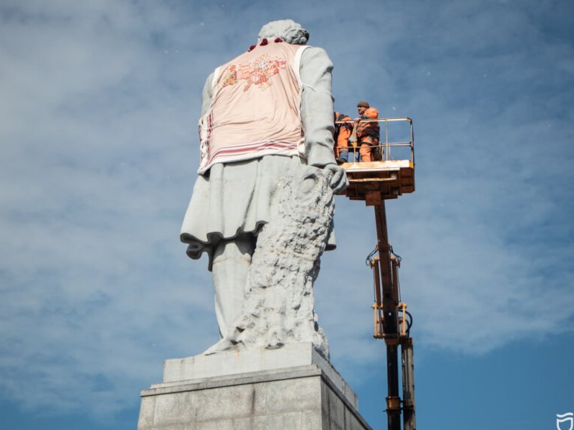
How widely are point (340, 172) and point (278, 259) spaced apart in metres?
1.19

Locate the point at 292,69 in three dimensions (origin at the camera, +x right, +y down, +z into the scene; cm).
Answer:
(6, -162, 1061)

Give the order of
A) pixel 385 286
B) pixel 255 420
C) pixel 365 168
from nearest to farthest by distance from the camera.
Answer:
pixel 255 420 → pixel 365 168 → pixel 385 286

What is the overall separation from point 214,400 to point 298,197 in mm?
2238

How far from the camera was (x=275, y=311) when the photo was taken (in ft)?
30.3

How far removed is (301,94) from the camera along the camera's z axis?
10.4 m

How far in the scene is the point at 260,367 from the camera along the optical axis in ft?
29.4

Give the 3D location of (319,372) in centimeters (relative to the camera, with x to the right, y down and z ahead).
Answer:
(29, 142, 859)

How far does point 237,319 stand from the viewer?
9378mm

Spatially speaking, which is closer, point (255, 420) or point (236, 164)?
point (255, 420)

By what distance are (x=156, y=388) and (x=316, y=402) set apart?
1.62 metres

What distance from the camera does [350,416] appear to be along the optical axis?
30.5 feet

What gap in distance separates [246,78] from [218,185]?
4.59 ft

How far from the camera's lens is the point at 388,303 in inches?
982

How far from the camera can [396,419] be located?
81.6ft

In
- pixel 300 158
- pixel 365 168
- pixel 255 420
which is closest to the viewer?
pixel 255 420

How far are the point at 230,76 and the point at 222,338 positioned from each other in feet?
10.1

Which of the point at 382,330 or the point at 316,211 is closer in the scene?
the point at 316,211

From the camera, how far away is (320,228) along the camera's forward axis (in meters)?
9.71

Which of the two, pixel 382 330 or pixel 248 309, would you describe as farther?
pixel 382 330

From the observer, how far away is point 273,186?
9.89 m

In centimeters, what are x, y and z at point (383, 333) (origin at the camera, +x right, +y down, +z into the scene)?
(254, 315, 2528)

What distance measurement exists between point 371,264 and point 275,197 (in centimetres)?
1494
